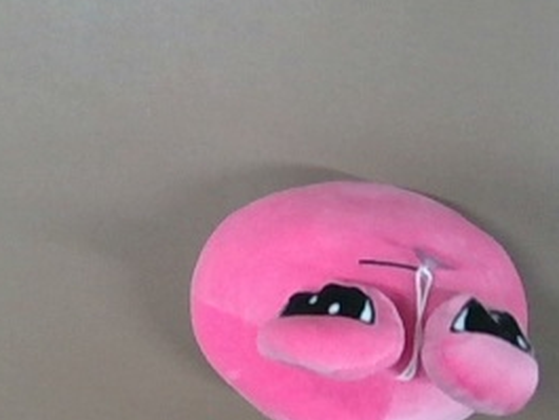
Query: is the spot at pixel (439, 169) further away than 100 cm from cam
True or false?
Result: False
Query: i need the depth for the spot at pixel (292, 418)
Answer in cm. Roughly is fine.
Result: Maybe 43 cm.
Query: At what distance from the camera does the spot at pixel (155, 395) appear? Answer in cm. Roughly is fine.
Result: It's roughly 55 cm from the lens.
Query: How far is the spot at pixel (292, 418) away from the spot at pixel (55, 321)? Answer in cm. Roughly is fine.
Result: Approximately 20 cm.
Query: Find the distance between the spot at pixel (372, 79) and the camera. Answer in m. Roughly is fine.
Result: I'd say 0.50 m.
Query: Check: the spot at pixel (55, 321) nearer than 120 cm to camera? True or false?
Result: True
